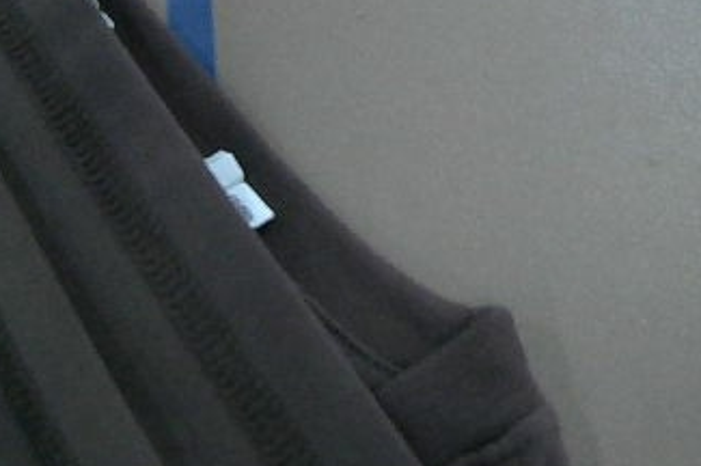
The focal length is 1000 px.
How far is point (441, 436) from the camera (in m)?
0.177
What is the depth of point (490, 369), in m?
0.180
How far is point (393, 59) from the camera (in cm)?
21.4
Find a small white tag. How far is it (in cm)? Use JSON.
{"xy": [225, 167], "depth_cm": 20.2}
